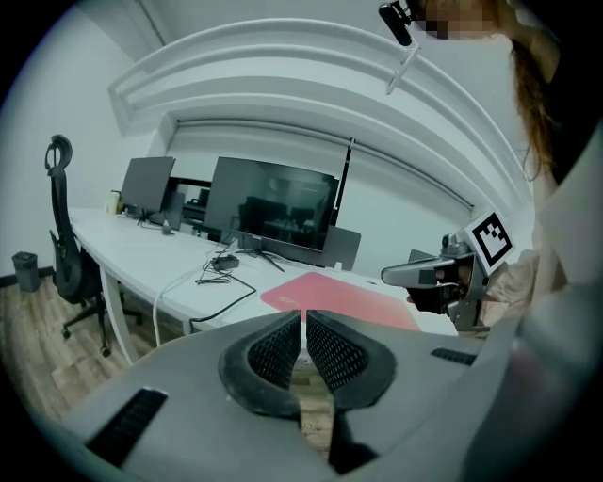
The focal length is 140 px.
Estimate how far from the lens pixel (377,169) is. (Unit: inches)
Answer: around 42.9 inches
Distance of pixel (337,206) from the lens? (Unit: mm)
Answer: around 1096 millimetres
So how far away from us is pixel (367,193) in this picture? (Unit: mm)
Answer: around 1099 millimetres
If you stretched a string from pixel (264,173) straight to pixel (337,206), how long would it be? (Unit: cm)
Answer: around 66.0 centimetres
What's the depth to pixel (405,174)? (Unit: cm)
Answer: around 109.8 centimetres
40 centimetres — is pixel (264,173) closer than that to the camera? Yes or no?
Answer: no
